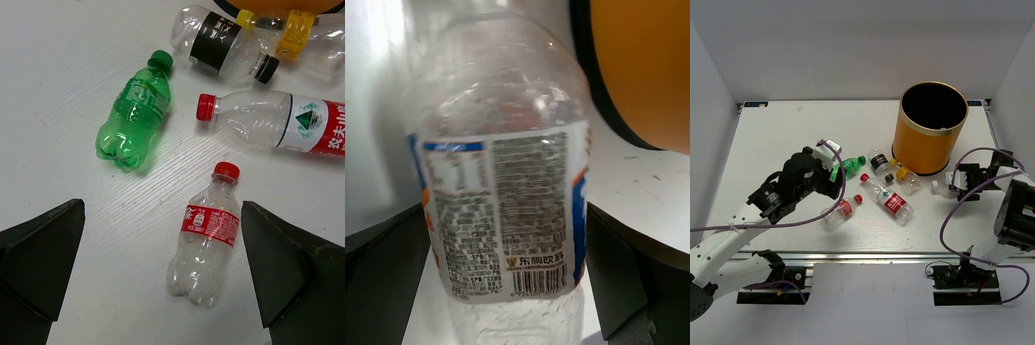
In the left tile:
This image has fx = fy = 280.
the green bottle @ (x=135, y=115) depth value (millimetres): 321
the small red-cap bottle @ (x=207, y=230) depth value (millimetres): 292
the green bottle @ (x=135, y=115) est. width (millimetres): 59
the small red-cap bottle @ (x=207, y=230)_width (millimetres): 59
the small red-cap bottle @ (x=207, y=230) maximum length (millimetres): 155
